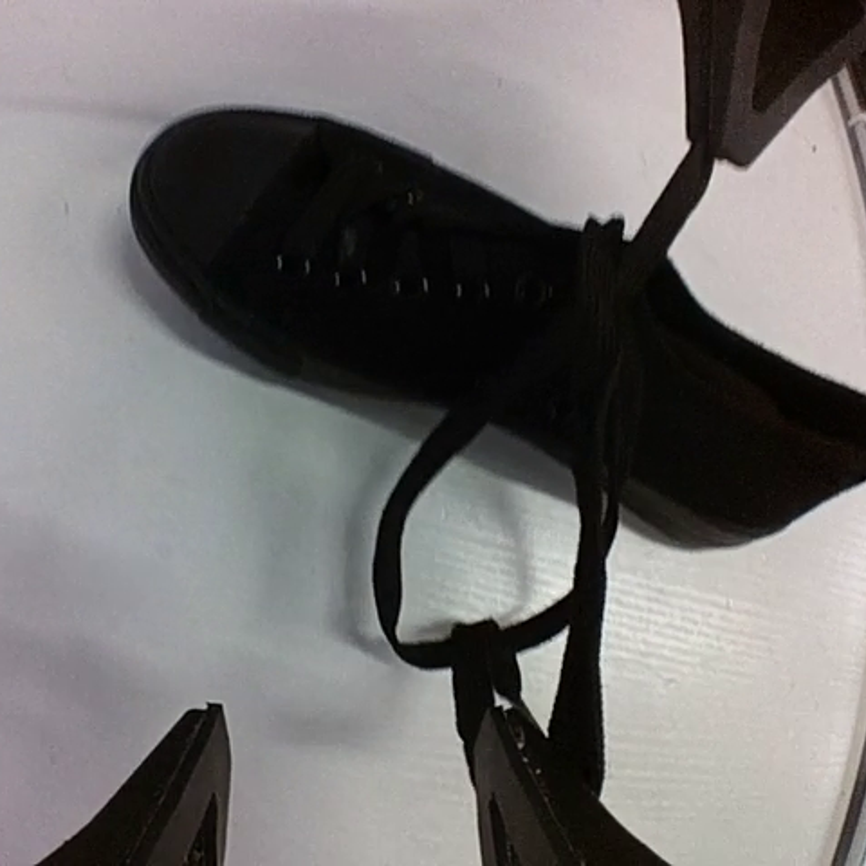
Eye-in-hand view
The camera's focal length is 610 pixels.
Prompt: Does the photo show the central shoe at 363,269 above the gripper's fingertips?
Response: Yep

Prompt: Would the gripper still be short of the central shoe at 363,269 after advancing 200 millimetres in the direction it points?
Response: Nope

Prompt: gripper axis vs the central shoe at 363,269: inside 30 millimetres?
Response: Nope

